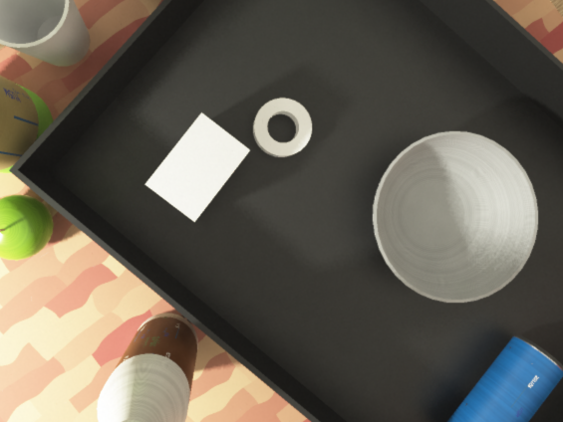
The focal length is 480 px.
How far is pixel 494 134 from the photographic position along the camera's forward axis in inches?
20.37

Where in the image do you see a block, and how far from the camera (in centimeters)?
[197,167], 41.6 centimeters

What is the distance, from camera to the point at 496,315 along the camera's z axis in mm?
527

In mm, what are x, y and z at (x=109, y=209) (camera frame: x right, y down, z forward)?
(-173, -2, 472)

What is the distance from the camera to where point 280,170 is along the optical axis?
1.610 ft

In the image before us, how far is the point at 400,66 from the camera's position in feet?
1.64

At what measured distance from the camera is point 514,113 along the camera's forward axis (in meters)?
0.52

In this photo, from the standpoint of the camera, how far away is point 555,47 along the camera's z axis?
0.53 metres

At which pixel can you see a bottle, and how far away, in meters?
(147, 394), 0.326 meters

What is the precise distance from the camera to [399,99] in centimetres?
50.3

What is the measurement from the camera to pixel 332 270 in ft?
1.65

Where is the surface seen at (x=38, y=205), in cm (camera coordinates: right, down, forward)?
(-22.5, -0.5, 43.2)

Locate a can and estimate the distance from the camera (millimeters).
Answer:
[501,404], 479 millimeters
